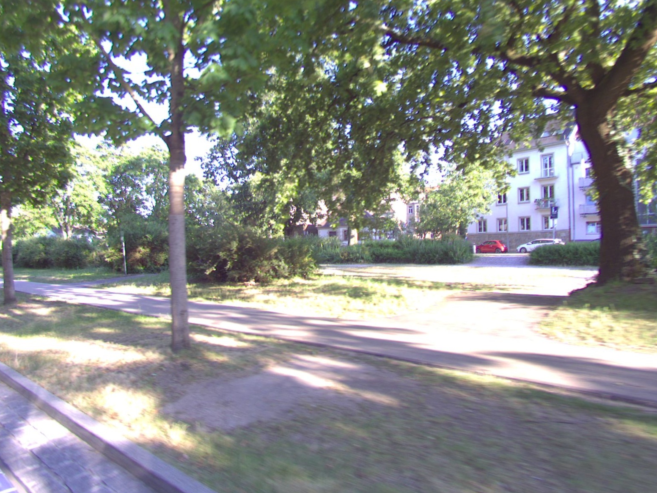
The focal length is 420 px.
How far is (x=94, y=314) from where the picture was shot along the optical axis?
8953 mm

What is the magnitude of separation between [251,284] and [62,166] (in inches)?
238

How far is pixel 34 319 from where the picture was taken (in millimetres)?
8433

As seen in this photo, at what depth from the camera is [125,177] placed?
245ft

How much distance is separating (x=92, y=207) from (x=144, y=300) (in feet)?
224

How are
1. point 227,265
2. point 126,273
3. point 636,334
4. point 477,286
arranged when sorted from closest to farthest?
1. point 636,334
2. point 227,265
3. point 477,286
4. point 126,273

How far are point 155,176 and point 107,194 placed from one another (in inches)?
349

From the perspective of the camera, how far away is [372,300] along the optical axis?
8.89 metres

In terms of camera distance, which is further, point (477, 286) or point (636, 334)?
point (477, 286)

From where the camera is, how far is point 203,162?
176 ft

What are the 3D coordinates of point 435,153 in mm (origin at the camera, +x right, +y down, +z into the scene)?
(3516, -2982, 14133)

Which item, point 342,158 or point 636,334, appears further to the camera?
point 342,158

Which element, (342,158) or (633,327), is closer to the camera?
(633,327)

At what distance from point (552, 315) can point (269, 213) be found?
22.4ft

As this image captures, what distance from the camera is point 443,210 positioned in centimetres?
3882

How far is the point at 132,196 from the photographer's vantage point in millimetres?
74117

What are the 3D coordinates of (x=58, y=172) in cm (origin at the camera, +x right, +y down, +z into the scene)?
(-719, -192, 1089)

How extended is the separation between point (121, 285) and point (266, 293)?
26.3ft

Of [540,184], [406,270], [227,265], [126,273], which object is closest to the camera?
[227,265]

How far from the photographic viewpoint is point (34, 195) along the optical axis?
10002 mm

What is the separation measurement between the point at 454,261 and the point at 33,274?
2714cm

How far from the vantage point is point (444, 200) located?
116 feet

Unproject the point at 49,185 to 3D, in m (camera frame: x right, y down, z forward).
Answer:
(-6.66, -1.42, 9.73)
